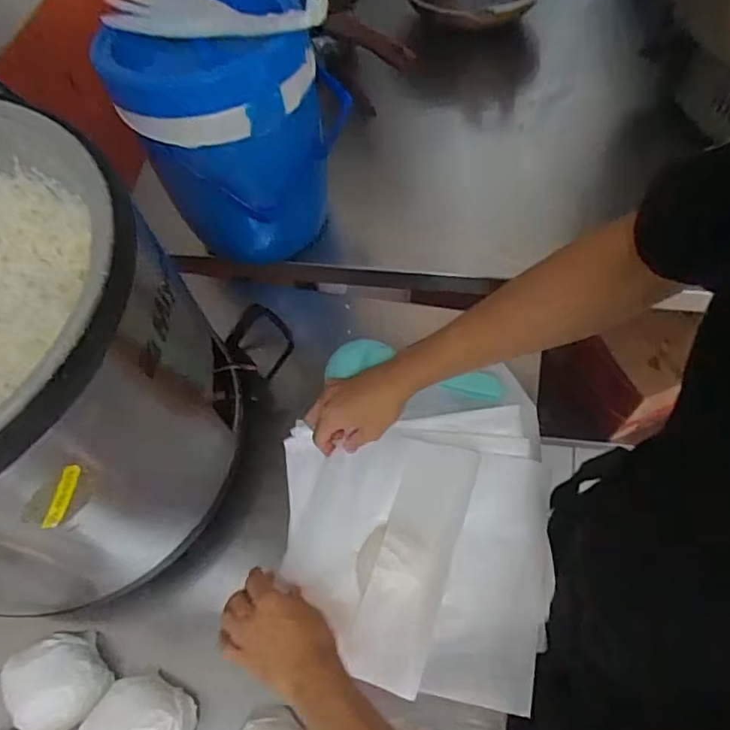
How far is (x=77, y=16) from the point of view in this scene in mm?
998

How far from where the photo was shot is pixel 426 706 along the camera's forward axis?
1.621 feet

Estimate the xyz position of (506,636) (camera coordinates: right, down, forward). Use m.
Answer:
(0.142, 0.270, 0.515)

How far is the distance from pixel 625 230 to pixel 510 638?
39.1 centimetres

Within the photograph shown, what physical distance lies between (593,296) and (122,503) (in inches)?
18.47

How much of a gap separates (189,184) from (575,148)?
24.53 inches

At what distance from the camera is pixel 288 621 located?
0.448 m

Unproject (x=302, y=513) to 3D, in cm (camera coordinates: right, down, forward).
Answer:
(-6.7, 16.9, 60.5)

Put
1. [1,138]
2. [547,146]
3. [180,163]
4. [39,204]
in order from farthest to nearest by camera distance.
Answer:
[547,146], [180,163], [39,204], [1,138]

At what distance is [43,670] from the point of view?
50.1 cm

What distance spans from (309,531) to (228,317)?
340 millimetres

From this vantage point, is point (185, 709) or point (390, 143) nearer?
point (185, 709)

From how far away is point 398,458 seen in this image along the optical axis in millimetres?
596

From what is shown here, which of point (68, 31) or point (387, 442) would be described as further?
point (68, 31)

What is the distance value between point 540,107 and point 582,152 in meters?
0.105

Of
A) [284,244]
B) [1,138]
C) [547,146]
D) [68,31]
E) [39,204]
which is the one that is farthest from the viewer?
[68,31]

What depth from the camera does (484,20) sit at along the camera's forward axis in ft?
3.011

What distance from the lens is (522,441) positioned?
1.979ft

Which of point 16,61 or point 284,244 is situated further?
point 16,61

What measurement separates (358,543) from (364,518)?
28 mm

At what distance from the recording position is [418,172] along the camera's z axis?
37.03 inches

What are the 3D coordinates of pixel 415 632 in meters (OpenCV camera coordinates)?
(0.052, 0.267, 0.521)

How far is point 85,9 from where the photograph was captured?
99.0 centimetres
